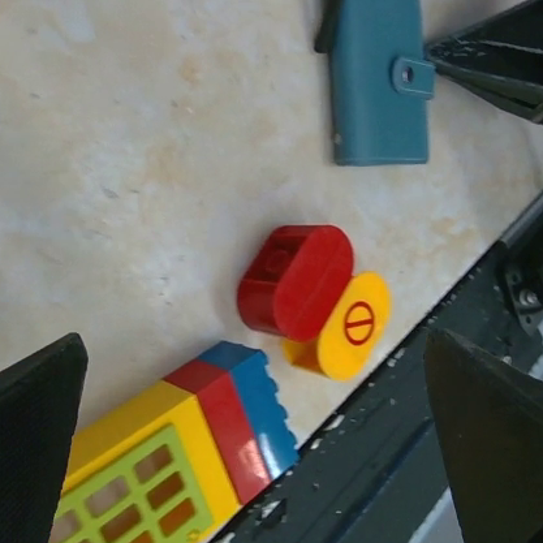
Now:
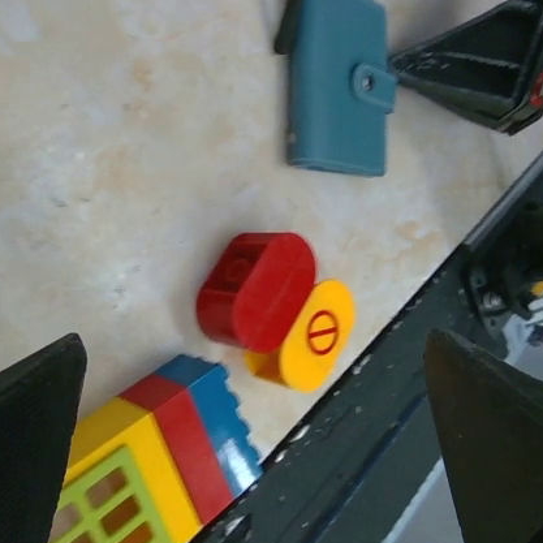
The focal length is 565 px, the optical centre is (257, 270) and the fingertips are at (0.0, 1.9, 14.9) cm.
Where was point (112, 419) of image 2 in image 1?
[158, 400]
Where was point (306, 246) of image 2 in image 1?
[345, 239]
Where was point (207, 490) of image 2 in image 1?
[247, 471]
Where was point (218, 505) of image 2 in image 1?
[256, 487]
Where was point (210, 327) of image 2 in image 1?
[250, 316]
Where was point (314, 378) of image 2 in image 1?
[350, 367]
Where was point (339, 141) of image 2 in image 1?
[379, 136]
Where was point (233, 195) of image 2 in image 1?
[274, 189]
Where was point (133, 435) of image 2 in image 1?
[177, 415]
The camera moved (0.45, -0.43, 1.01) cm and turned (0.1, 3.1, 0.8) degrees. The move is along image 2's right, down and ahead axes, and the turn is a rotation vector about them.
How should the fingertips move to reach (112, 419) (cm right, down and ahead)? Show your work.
Match in image 1: (158, 400)
Lens distortion: small
Without the rotation = (158, 400) rotated by (-0.1, -3.1, -0.8) degrees = (128, 404)
Parallax in x = 128 - 112 = 16 px
Pixels from centre = 128 - 257 = -129 px
Depth = (focal length × move right - pixels from centre × move ahead) / parallax = (565 × 0.45 - (-129) × 1.01) / 16 = (254.25 - (-130.29)) / 16 = 384.54 / 16 = 24.0 cm
Right of the camera = (x - centre x) × depth / focal length = (112 - 257) × 24.0 / 565 = -6.2 cm
Down from the camera = (y - centre y) × depth / focal length = (419 - 270) × 24.0 / 565 = 6.3 cm
Offset = (right, down, depth) - fingertips = (-6.2, 6.3, 24.0) - (0.0, 1.9, 14.9) = (-6.2, 4.4, 9.1) cm
Would the fingertips close on that exact spot? no
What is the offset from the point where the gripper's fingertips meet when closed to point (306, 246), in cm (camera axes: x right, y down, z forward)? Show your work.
Match in image 1: (345, 239)
Lens distortion: small
Without the rotation = (345, 239) rotated by (-0.1, -3.1, -0.8) degrees = (313, 239)
Parallax in x = 313 - 306 = 7 px, too small to triangulate
Depth by eye ≈ 28.4 cm
Right of the camera = (x - centre x) × depth / focal length = (306 - 257) × 28.4 / 565 = 2.5 cm
Down from the camera = (y - centre y) × depth / focal length = (246 - 270) × 28.4 / 565 = -1.2 cm
Offset = (right, down, depth) - fingertips = (2.5, -1.2, 28.4) - (0.0, 1.9, 14.9) = (2.5, -3.1, 13.5) cm
Would the fingertips close on that exact spot? no
